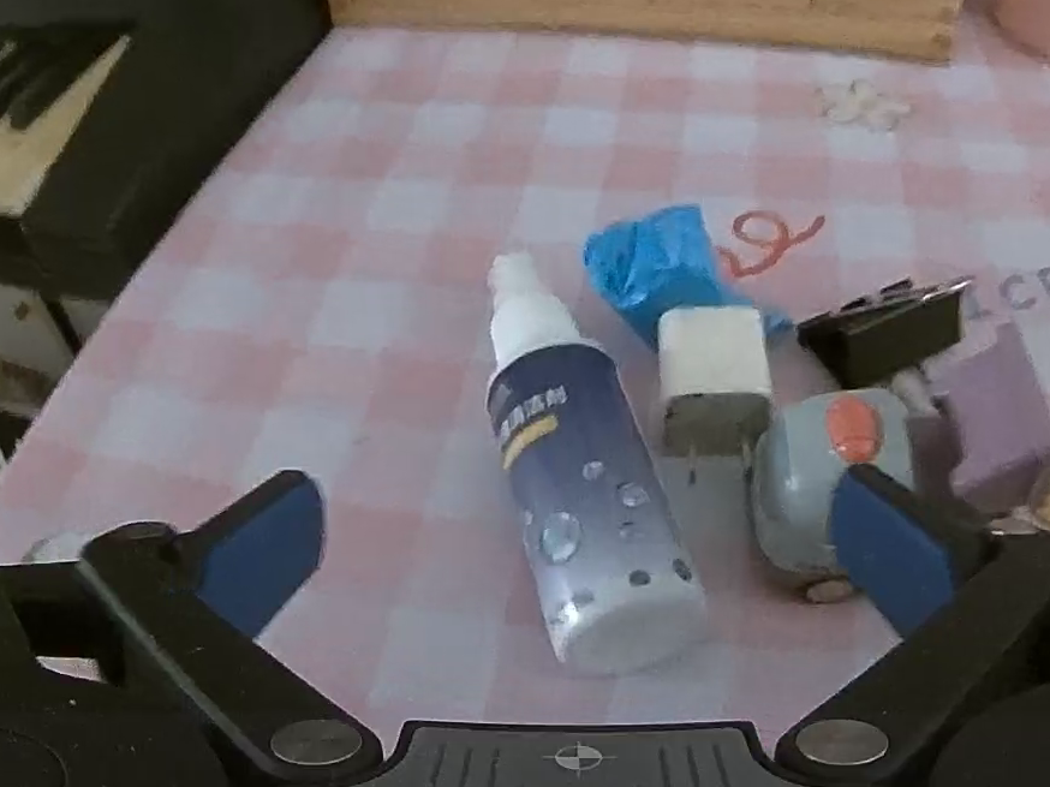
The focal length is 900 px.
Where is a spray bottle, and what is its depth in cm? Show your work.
Pixel: (586, 493)
Endpoints: (508, 487), (642, 436)
Span in the image = √((642 - 508)² + (487 - 436)²) = 143 px
Real span ≈ 3.1 cm
Distance from the camera = focal length · real span / span in the image = 900 · 3.1 / 143 = 19.5 cm
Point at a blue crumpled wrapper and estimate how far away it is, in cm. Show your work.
Pixel: (661, 264)
Endpoints: (603, 299), (714, 252)
Span in the image = √((714 - 603)² + (299 - 252)²) = 121 px
Real span ≈ 3.1 cm
Distance from the camera = focal length · real span / span in the image = 900 · 3.1 / 121 = 23.1 cm
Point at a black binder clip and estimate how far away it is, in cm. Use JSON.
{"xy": [887, 327], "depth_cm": 22.6}
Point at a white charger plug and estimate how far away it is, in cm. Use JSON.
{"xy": [709, 379], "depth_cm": 20.7}
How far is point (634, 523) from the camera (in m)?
0.173
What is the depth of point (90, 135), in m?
0.322
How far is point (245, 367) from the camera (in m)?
0.249
